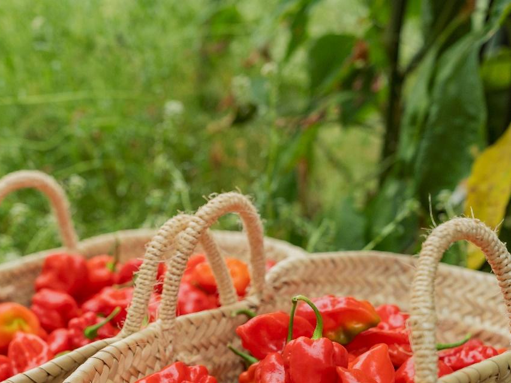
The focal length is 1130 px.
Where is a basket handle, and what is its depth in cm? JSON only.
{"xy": [200, 231], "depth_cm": 76.0}
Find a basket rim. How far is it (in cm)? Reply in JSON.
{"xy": [21, 377], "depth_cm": 76.5}
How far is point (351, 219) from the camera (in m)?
1.08
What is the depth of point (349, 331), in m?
0.83
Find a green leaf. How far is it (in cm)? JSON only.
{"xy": [453, 120], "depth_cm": 95.7}
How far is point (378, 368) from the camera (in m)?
0.76
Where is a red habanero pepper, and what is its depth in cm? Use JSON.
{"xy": [312, 362], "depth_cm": 75.4}
